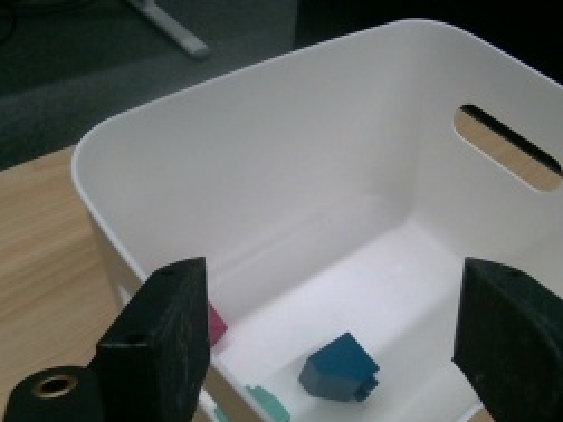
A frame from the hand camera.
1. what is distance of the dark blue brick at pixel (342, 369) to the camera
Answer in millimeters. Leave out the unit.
271
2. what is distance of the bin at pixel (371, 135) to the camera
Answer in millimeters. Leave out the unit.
354
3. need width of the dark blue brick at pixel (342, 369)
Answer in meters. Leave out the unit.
0.041
